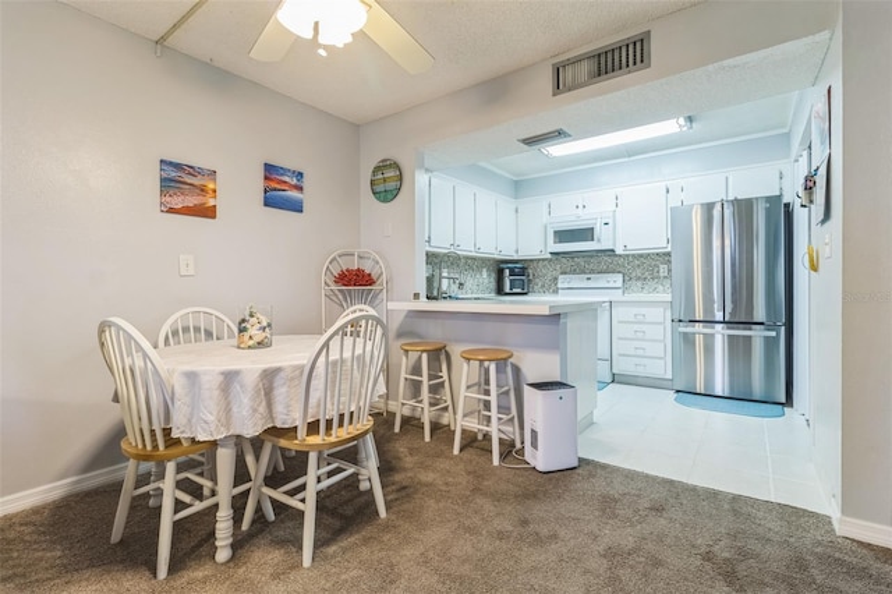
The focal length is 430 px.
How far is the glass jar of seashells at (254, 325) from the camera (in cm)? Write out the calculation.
Edges: (252, 306), (252, 348)
Physical span ~ 19.9 cm
Span in the image = 348 - 306 = 42 px
Depth = focal length * physical span / span in the image = 430 * 19.9 / 42 = 203.7 cm
